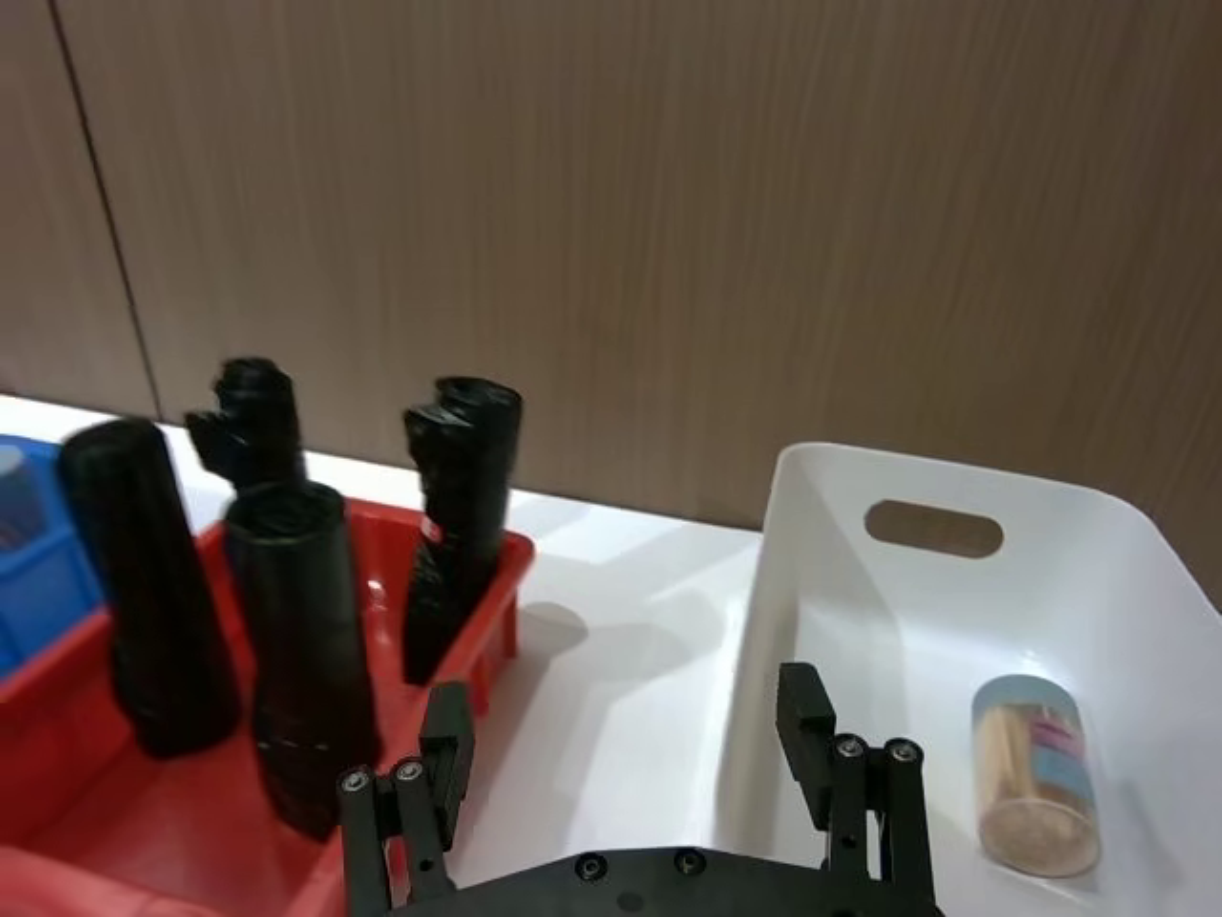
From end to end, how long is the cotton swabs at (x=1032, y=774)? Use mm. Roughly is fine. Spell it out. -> Eighty-seven millimetres.
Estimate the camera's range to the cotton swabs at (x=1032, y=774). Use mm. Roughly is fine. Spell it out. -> Three hundred twenty-four millimetres.
